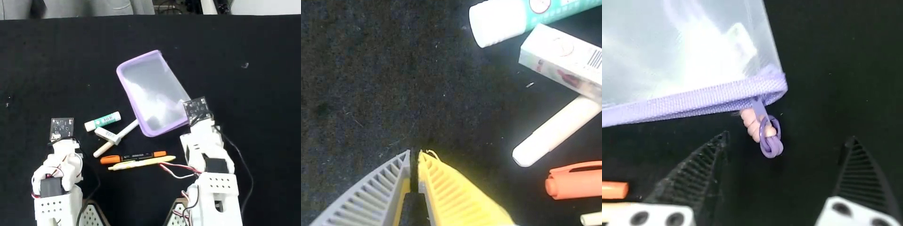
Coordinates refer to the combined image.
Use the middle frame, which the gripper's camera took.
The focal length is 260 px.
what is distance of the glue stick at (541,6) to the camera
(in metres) 0.144
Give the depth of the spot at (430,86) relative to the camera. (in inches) 6.1
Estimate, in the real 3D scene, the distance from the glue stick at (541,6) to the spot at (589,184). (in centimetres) 9.7
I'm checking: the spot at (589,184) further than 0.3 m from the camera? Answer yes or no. No
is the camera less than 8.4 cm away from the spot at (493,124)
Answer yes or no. No
